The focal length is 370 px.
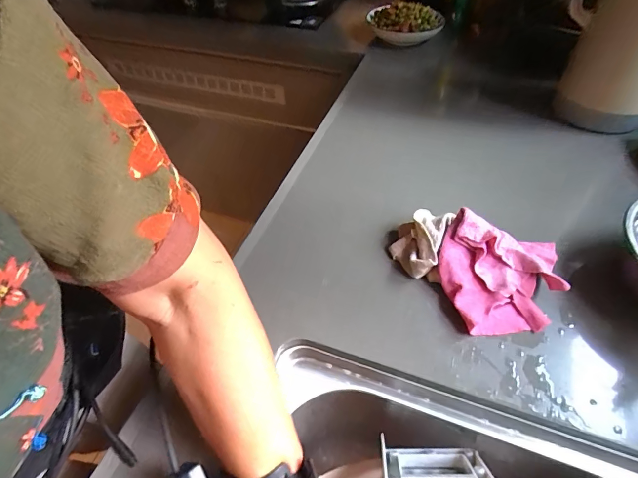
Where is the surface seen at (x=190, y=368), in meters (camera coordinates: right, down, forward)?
(-0.090, 0.090, 0.257)

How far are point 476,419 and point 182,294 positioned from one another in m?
0.301

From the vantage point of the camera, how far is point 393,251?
1.474 feet

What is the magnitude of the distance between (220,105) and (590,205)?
1019mm

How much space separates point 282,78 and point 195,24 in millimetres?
396

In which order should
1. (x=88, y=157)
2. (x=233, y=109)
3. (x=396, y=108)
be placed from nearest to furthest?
(x=88, y=157)
(x=396, y=108)
(x=233, y=109)

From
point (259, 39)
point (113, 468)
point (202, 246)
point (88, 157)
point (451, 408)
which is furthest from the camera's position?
point (259, 39)

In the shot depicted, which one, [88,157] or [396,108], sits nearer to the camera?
[88,157]

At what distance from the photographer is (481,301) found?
15.46 inches

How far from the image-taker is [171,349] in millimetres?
262

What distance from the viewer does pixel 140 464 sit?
0.313m

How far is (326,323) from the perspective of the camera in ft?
1.408

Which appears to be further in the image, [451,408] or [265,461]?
[451,408]

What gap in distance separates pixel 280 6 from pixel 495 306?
40.94 inches

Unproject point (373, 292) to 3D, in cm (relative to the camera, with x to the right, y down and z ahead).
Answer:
(6.6, 6.4, 44.8)

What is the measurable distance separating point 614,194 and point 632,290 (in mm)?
371

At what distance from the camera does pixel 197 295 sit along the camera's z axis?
25.0cm

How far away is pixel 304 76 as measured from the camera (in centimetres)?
97.9

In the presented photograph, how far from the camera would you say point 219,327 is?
0.253 m

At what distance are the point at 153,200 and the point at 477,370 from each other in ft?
1.079

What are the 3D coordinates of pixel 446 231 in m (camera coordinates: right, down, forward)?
(0.149, -0.008, 0.431)

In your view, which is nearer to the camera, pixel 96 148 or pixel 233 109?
pixel 96 148

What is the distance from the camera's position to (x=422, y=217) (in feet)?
1.457
